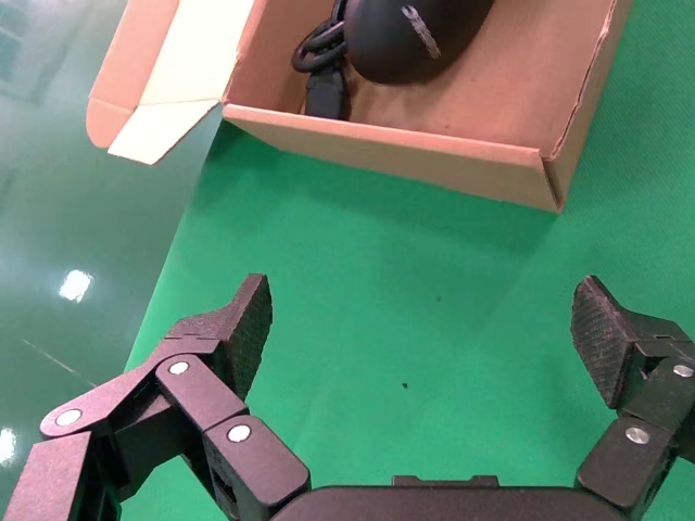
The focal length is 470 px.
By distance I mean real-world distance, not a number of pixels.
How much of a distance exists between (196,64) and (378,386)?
0.277 meters

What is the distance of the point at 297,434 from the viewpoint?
253mm

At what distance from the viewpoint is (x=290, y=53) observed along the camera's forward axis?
283 millimetres

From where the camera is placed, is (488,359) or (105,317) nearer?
(488,359)

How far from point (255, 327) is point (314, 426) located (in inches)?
4.88

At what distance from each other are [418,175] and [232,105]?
10.3 centimetres

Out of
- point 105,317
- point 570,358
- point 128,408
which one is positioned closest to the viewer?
point 128,408

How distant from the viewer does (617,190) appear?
195 millimetres

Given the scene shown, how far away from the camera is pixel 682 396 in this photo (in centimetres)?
8.8

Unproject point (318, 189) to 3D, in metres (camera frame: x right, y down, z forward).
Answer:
(-0.016, -0.041, 0.275)

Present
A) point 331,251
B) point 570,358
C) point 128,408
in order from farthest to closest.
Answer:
1. point 331,251
2. point 570,358
3. point 128,408

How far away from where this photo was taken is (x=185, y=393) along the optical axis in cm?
9.9

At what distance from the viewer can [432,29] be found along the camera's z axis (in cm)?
23.1

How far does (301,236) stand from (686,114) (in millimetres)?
197

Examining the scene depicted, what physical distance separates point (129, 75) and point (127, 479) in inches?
15.04

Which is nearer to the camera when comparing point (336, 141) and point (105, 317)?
point (336, 141)

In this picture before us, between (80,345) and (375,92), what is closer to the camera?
(375,92)

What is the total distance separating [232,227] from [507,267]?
17.2cm

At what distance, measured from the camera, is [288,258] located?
27.6cm

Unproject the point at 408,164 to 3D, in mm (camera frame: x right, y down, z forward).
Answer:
(29, -45, 222)

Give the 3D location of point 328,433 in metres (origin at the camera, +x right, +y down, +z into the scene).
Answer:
(-0.009, 0.089, 0.243)

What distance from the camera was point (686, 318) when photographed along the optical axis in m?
0.174

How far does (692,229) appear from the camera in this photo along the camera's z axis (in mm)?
178
